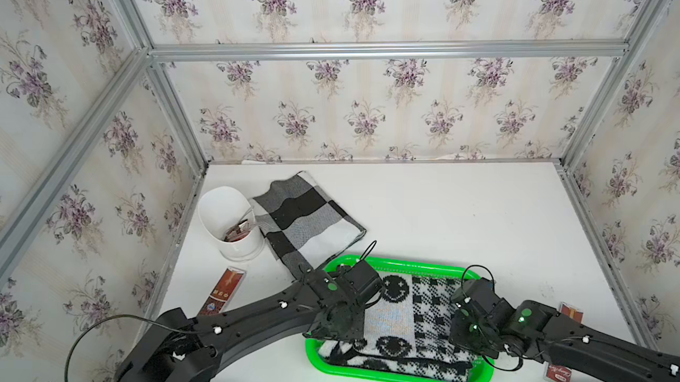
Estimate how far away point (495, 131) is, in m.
1.206
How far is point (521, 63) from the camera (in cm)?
103.2
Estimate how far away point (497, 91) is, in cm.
109.9
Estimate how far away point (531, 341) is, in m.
0.564
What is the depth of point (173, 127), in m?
1.117
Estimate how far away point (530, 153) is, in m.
1.272
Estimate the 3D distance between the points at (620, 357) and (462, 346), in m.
0.308
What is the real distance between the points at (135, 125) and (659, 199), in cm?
126.2
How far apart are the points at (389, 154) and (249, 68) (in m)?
0.489
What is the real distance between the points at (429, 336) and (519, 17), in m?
0.780
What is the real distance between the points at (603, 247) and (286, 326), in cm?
95.8
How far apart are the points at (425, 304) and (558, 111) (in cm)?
72.5
